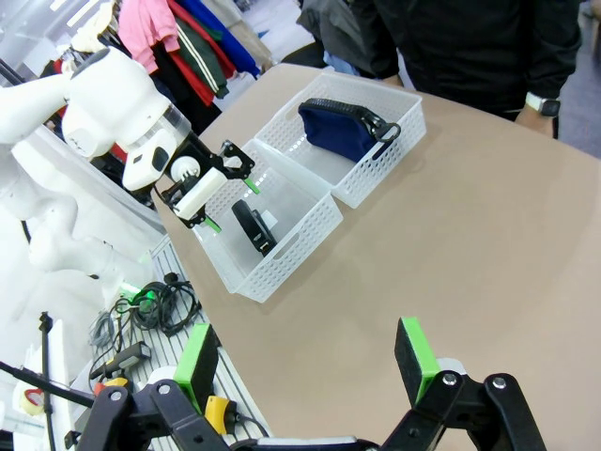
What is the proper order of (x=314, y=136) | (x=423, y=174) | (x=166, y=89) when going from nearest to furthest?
(x=423, y=174), (x=314, y=136), (x=166, y=89)

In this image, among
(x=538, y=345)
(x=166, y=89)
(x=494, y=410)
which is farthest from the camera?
(x=166, y=89)

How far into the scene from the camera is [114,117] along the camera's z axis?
0.372 metres

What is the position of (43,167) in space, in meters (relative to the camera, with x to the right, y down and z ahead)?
(-1.386, -0.346, 1.441)

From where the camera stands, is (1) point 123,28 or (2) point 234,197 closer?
(2) point 234,197

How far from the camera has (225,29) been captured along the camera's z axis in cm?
173.8

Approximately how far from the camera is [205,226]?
69.5cm

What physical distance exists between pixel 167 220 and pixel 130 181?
1.518ft

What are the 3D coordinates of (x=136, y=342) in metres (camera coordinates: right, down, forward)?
(-0.453, 0.304, 0.830)

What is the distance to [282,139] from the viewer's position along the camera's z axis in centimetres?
72.0

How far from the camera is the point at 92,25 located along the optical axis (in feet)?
4.709

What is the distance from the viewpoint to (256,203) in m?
0.687

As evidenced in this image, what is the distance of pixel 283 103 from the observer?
0.868m

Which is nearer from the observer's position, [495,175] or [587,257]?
[587,257]

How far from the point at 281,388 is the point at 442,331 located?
233mm

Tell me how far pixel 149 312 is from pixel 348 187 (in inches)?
27.61

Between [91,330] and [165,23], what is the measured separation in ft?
5.076

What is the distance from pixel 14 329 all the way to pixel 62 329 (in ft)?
2.451

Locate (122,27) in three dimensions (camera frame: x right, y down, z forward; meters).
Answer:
(-0.974, -1.114, 1.440)

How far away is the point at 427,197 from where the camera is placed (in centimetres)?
48.6

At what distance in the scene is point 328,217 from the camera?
523 millimetres

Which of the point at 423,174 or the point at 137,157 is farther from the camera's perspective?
the point at 423,174

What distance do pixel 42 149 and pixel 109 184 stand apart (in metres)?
0.674
